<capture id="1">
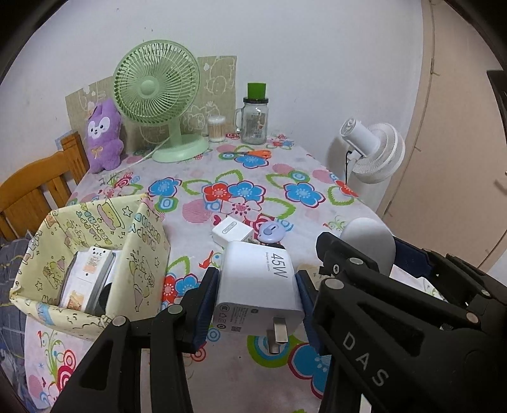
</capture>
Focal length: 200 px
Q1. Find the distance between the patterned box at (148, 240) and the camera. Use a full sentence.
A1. Judging by eye, the patterned box at (148, 240) is 18.5 centimeters from the camera.

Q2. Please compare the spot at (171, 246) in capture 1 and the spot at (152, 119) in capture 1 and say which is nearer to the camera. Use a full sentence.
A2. Of the spot at (171, 246) in capture 1 and the spot at (152, 119) in capture 1, nearest the camera position is the spot at (171, 246) in capture 1.

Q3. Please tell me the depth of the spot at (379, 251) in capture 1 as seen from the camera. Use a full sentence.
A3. The spot at (379, 251) in capture 1 has a depth from the camera of 11.2 centimeters.

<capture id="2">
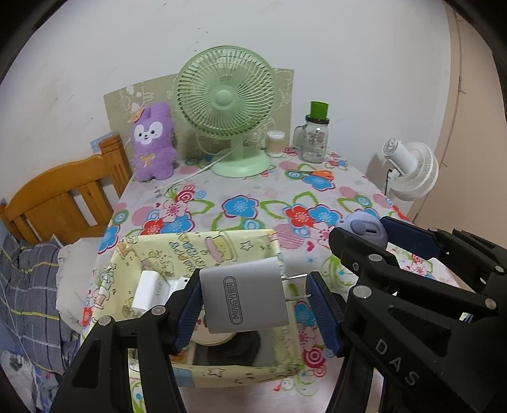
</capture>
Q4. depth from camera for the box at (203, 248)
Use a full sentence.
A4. From the lens, the box at (203, 248) is about 22.0 centimeters away.

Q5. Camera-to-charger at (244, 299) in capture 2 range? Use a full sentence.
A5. In camera coordinates, the charger at (244, 299) in capture 2 has a depth of 9.6 centimeters.

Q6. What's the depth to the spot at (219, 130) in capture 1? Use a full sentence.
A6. The z-distance from the camera to the spot at (219, 130) in capture 1 is 54.2 centimeters.

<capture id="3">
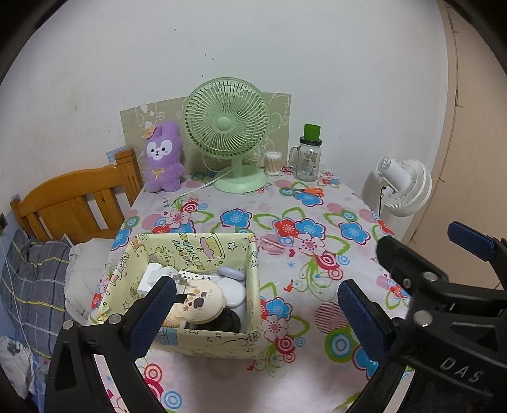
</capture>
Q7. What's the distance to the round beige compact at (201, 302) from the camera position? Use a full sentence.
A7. The camera's distance to the round beige compact at (201, 302) comes out to 24.8 centimeters.

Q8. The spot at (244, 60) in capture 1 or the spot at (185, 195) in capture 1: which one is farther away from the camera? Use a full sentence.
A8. Of the spot at (244, 60) in capture 1 and the spot at (185, 195) in capture 1, the one sitting further away is the spot at (244, 60) in capture 1.

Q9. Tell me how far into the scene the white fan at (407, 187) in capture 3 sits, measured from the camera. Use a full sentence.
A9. Relative to the camera, the white fan at (407, 187) in capture 3 sits at a depth of 64.7 centimeters.

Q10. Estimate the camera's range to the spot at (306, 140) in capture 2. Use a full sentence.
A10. The camera is separated from the spot at (306, 140) in capture 2 by 52.1 centimeters.

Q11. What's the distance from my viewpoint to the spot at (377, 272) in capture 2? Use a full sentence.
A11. The spot at (377, 272) in capture 2 is at a depth of 6.7 centimeters.

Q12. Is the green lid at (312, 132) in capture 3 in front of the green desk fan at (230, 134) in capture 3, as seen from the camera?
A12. No

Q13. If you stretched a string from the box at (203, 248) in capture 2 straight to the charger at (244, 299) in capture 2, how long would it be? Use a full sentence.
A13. Between the box at (203, 248) in capture 2 and the charger at (244, 299) in capture 2, the distance is 13.6 centimeters.

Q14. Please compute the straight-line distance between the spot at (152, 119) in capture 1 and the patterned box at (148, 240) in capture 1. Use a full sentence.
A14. The direct distance between the spot at (152, 119) in capture 1 and the patterned box at (148, 240) in capture 1 works out to 33.2 centimeters.

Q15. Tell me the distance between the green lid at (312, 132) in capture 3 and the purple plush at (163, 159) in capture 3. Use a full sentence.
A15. The 3D distance between the green lid at (312, 132) in capture 3 and the purple plush at (163, 159) in capture 3 comes to 45.8 centimeters.

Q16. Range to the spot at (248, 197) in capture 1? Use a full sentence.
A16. The depth of the spot at (248, 197) in capture 1 is 35.6 centimeters.

